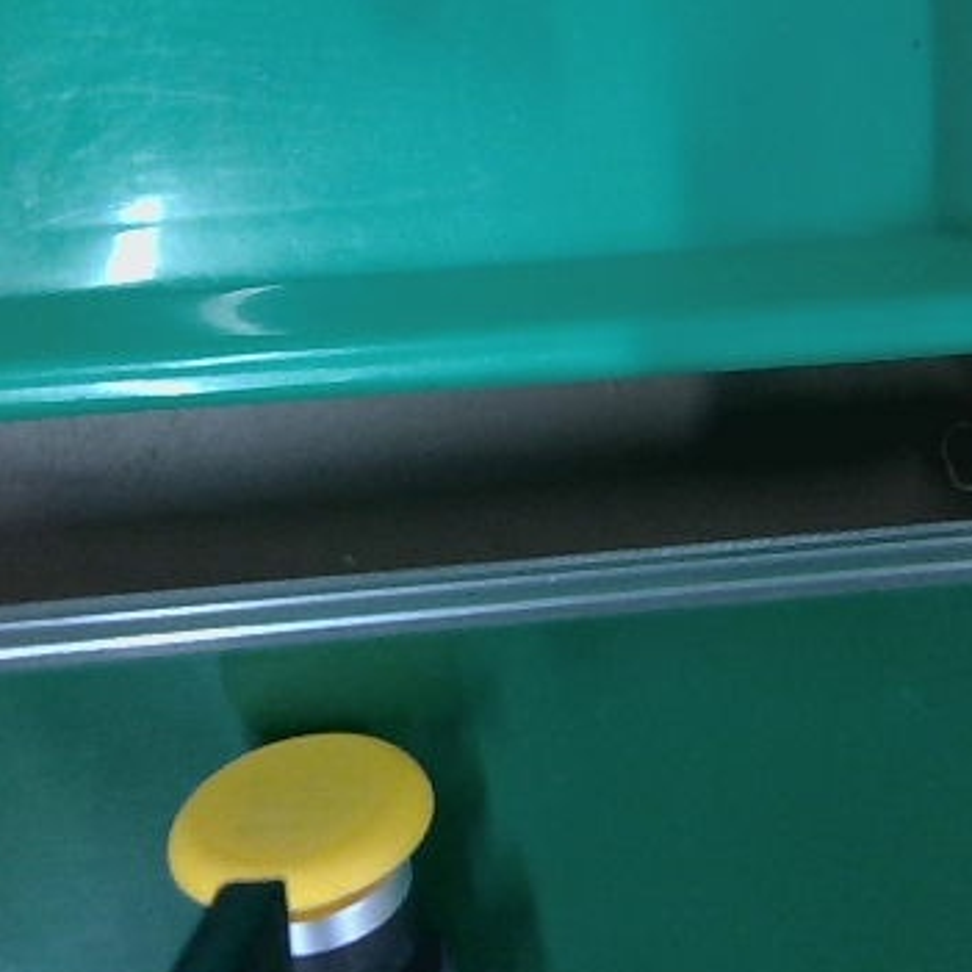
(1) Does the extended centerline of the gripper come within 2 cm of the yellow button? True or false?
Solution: false
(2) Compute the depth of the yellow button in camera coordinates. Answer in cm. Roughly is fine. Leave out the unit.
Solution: 19
